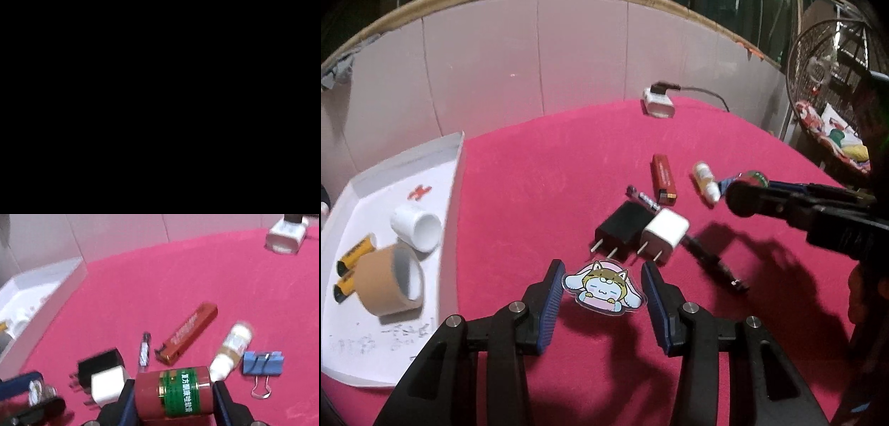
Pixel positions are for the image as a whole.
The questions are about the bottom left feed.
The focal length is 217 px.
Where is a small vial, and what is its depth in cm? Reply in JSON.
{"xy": [145, 352], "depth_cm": 19.9}
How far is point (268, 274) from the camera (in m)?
0.260
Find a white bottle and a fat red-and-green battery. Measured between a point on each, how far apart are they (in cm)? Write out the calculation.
White bottle: at (232, 353), depth ≈ 16.4 cm
Fat red-and-green battery: at (174, 394), depth ≈ 10.1 cm
Gap in the image plane ≈ 4.6 cm
Depth gap = 16.4 - 10.1 = 6.3 cm
Distance = sqrt(gap in the image plane^2 + depth gap^2) = sqrt(4.6^2 + 6.3^2) = 7.8 cm
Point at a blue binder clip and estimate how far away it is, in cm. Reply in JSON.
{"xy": [263, 364], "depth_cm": 15.5}
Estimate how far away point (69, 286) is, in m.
0.325
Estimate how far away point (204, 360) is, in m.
0.187
